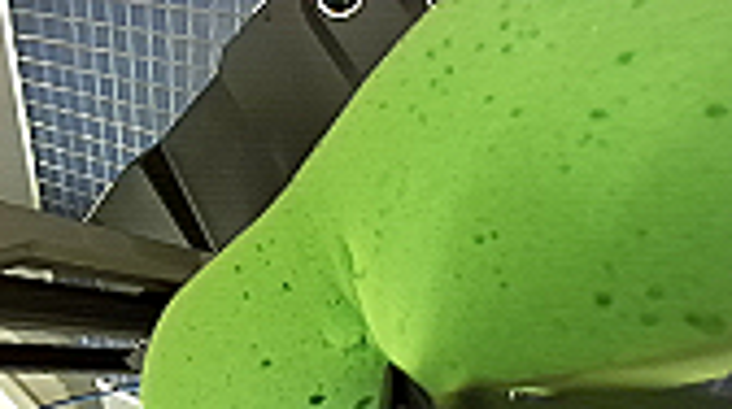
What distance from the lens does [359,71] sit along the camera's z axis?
1.188 feet

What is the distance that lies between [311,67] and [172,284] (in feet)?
0.79

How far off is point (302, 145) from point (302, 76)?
7.1cm

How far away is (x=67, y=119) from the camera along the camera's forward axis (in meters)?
0.93

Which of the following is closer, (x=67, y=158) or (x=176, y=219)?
(x=176, y=219)

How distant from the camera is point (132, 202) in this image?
535 millimetres

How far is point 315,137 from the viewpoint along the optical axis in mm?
401

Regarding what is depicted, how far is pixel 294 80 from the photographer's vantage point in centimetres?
39.4

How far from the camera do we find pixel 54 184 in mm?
1022

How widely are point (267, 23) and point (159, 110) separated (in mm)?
548

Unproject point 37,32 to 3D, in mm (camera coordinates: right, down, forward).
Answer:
(-734, -405, 869)

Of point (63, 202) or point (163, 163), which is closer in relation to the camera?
point (163, 163)

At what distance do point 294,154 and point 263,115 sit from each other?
5.6 centimetres

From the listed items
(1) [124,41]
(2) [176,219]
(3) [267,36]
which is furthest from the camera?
(1) [124,41]

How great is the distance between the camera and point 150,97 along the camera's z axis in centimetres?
82.0

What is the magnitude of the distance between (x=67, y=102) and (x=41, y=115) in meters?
0.11

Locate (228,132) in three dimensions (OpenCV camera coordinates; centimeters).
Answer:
(-15.9, -9.4, 47.6)

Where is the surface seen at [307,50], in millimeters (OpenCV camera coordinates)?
(-48, -158, 378)

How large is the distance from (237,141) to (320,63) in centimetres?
15.7

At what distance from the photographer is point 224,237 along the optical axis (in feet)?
1.63

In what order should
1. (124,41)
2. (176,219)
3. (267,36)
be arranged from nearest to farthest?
(267,36) → (176,219) → (124,41)

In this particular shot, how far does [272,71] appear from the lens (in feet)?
1.32

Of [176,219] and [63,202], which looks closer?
[176,219]
